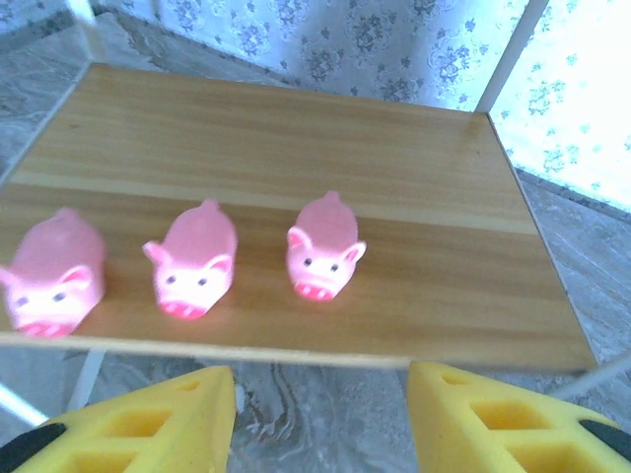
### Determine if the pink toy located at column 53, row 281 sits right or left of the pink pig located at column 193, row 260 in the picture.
left

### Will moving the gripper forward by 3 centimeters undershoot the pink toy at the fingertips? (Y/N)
Y

